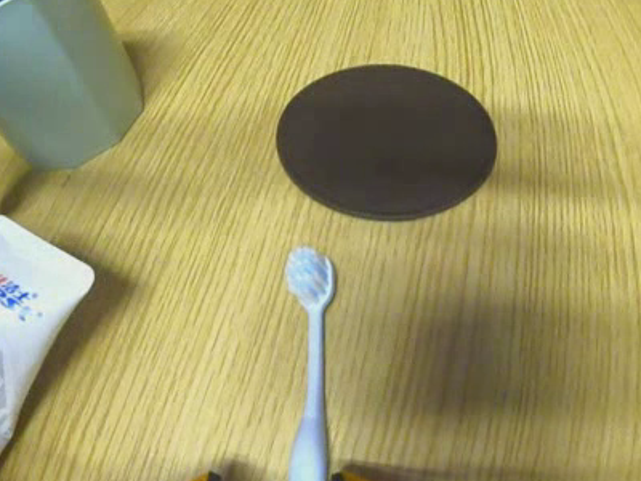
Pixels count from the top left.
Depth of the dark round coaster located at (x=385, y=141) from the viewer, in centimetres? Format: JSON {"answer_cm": 18.6}
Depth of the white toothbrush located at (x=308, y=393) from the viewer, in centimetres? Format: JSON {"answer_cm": 14.0}
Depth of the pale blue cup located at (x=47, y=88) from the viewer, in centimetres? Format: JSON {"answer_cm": 16.3}
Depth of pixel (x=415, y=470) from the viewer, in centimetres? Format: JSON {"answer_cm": 12.7}
